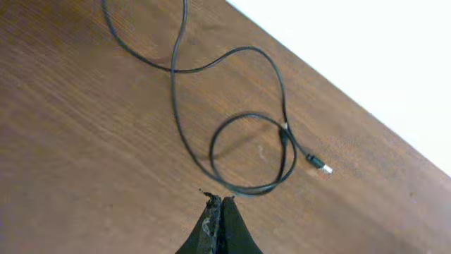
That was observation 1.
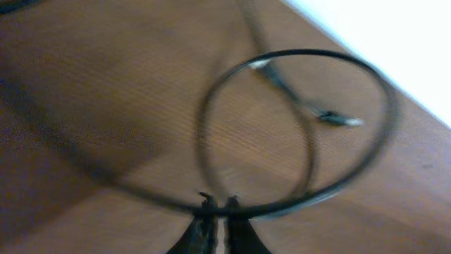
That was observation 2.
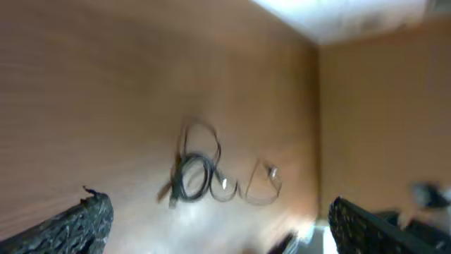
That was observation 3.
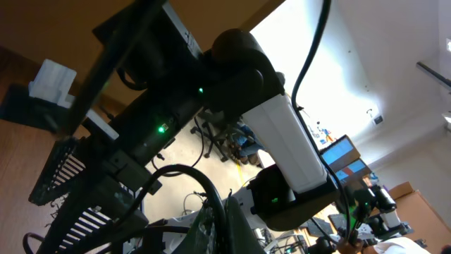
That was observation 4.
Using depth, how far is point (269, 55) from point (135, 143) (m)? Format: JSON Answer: {"value_m": 2.626}
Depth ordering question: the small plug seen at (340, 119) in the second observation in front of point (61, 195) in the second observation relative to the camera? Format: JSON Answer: {"value": false}
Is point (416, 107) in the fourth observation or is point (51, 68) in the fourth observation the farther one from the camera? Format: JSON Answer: {"value": "point (416, 107) in the fourth observation"}
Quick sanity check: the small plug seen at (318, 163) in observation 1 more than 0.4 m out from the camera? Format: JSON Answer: {"value": false}
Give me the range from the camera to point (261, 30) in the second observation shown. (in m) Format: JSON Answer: {"value_m": 0.173}
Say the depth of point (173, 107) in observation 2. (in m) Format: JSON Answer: {"value_m": 0.130}
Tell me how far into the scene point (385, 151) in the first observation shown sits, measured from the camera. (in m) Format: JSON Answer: {"value_m": 0.347}
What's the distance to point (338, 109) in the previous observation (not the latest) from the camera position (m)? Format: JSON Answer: {"value_m": 1.014}
